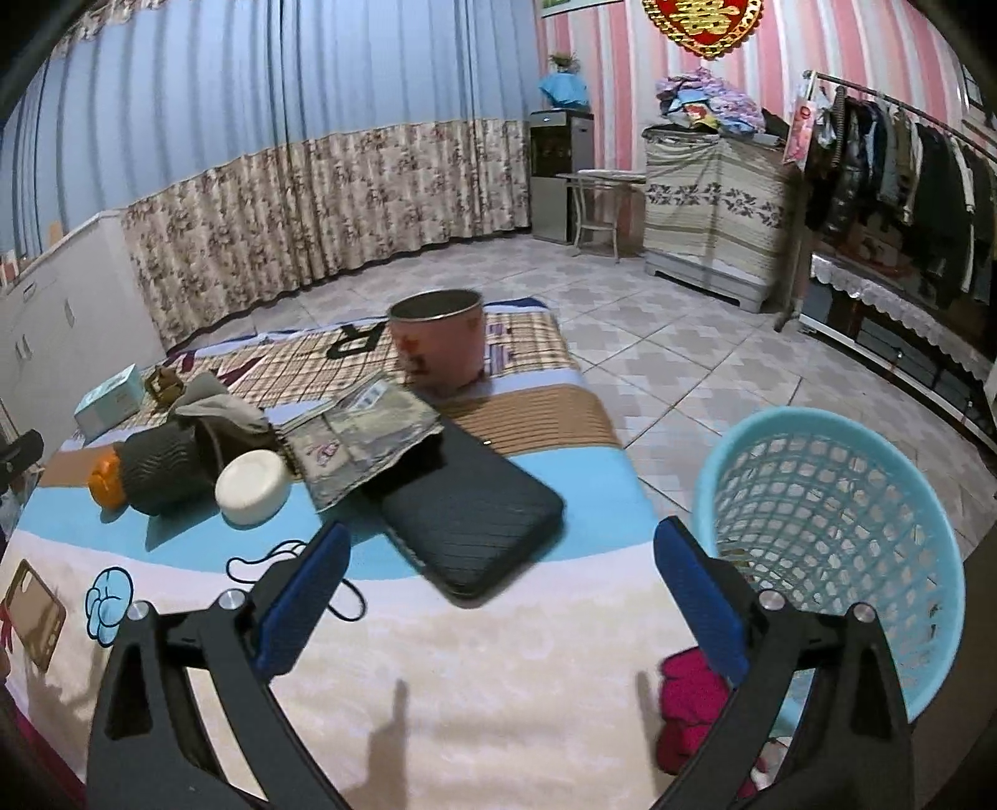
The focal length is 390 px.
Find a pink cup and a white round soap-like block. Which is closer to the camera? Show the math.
Pink cup: at (440, 340), depth ≈ 27.2 cm
White round soap-like block: at (253, 487), depth ≈ 21.3 cm
Comparison: 21.3 < 27.2
Closer: white round soap-like block
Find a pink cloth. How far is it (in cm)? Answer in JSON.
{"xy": [691, 705], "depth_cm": 11.4}
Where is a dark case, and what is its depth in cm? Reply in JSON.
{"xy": [474, 530], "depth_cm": 18.8}
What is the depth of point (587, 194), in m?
2.298
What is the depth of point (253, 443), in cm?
25.4
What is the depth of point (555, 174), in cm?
234.9
